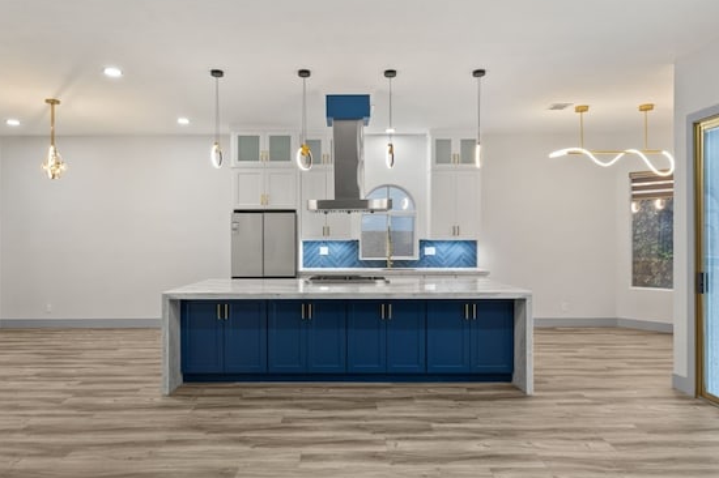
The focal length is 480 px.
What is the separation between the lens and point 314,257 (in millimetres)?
7486

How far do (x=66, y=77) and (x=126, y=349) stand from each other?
10.5ft

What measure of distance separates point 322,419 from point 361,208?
242cm

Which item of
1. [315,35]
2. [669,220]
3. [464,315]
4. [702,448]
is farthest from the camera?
[669,220]

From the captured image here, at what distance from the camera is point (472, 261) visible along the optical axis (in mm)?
7618

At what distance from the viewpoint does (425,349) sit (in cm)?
452

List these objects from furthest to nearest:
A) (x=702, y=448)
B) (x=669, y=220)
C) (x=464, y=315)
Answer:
(x=669, y=220)
(x=464, y=315)
(x=702, y=448)

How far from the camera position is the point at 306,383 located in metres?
4.49

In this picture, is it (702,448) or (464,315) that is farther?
(464,315)

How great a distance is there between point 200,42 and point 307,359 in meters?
2.91

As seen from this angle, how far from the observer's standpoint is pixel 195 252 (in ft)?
24.6

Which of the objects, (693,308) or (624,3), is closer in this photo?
(624,3)

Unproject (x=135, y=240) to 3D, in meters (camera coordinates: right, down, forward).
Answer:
(-3.52, 0.03, 7.48)

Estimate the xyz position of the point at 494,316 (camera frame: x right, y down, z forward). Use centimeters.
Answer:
(125, 72, 455)

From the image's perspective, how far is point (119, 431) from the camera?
329 cm

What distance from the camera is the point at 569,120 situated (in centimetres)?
680

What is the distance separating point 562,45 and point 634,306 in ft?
16.2

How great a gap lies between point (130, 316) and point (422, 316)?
16.8ft

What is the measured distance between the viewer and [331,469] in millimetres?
2769

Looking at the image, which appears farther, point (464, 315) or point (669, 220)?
point (669, 220)

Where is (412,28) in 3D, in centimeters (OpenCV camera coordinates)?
(40, -161, 371)

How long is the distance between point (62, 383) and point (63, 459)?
72.9 inches

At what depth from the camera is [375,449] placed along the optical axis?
3030mm
